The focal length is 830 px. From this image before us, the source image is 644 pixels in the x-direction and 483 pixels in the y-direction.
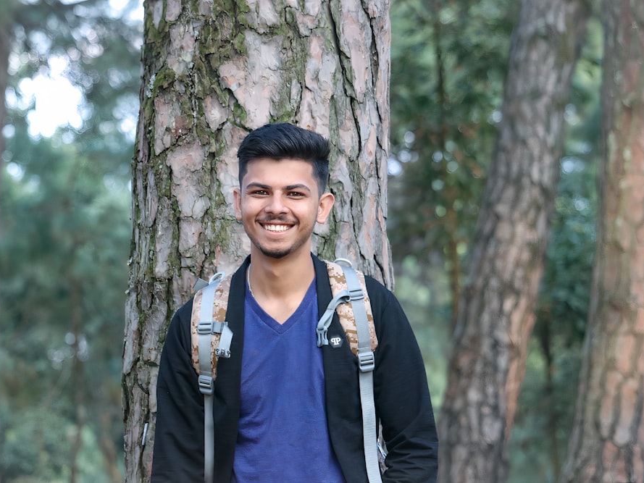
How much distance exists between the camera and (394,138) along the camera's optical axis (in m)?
8.94

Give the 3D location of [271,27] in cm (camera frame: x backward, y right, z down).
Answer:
(-289, -18, -74)

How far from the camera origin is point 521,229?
6.68 m

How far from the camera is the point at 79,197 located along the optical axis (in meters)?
12.0

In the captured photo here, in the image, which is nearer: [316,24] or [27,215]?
[316,24]

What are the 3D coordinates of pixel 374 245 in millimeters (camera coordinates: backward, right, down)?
(-3052, 193, 13)

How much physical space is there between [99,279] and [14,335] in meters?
3.76

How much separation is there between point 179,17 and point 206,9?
0.11 metres

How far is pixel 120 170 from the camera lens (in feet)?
43.9

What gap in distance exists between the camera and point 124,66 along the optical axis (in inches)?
554

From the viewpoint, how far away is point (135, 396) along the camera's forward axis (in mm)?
2953

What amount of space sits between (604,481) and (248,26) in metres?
4.07

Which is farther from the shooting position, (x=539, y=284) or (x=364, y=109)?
(x=539, y=284)

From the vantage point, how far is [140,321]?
2.96m

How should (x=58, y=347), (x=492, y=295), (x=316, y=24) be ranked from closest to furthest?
(x=316, y=24), (x=492, y=295), (x=58, y=347)

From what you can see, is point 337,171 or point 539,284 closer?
point 337,171

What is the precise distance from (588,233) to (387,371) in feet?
24.3

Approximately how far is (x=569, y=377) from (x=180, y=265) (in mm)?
8135

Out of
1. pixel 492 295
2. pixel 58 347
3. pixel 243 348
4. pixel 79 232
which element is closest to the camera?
pixel 243 348

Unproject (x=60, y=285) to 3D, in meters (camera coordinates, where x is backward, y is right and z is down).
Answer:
(-13.08, -4.12, 0.70)

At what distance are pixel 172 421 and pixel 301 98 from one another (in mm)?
1215

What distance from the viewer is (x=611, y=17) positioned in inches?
245

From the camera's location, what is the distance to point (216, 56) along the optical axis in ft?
9.43
